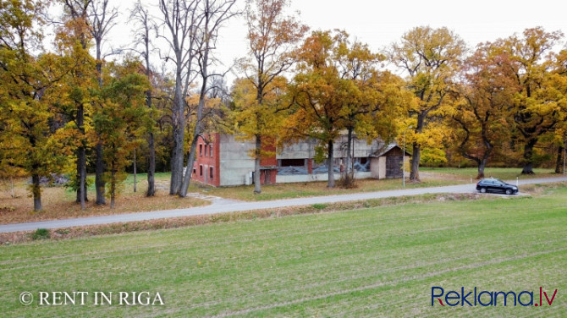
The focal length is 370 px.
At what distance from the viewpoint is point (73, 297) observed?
30.1 ft

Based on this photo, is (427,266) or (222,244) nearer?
(427,266)

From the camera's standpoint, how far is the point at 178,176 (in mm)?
28906

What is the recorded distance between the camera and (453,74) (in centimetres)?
3425

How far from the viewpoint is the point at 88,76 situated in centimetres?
2211

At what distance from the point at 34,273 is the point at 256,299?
7.14 metres

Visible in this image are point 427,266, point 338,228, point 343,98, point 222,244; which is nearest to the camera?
point 427,266

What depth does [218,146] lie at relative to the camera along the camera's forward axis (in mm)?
35094

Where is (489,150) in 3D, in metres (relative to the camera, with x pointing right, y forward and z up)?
(22.33, 39.91, 0.96)

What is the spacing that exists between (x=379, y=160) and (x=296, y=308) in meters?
36.0

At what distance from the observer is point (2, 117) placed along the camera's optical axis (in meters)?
18.4

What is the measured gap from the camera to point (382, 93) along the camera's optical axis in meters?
31.3

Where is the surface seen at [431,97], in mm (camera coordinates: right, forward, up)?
(14551, 36281, 6045)

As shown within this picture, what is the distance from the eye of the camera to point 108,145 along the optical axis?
22484 mm

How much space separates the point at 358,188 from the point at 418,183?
7391mm

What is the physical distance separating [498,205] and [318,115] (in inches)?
597

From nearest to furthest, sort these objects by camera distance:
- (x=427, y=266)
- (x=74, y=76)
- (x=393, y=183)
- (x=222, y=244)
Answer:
(x=427, y=266)
(x=222, y=244)
(x=74, y=76)
(x=393, y=183)

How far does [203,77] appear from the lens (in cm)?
2670

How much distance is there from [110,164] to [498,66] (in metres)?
38.4

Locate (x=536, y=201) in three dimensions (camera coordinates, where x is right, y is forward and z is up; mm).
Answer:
(17251, 25062, -2909)

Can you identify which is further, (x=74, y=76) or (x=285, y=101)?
(x=285, y=101)

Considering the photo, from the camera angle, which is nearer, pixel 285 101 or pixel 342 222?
pixel 342 222

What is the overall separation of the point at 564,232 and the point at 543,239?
2.16m
